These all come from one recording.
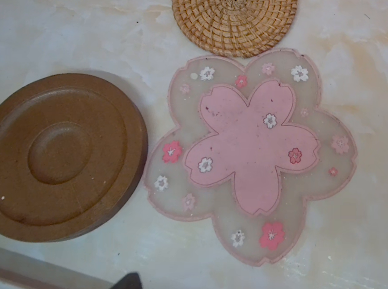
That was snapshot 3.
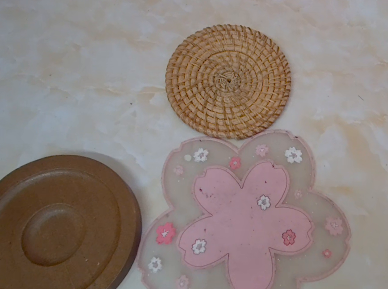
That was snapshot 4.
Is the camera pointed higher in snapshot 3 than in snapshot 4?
No.
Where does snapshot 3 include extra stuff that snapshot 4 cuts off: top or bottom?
Bottom.
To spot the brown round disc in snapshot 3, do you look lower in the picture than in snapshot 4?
No.
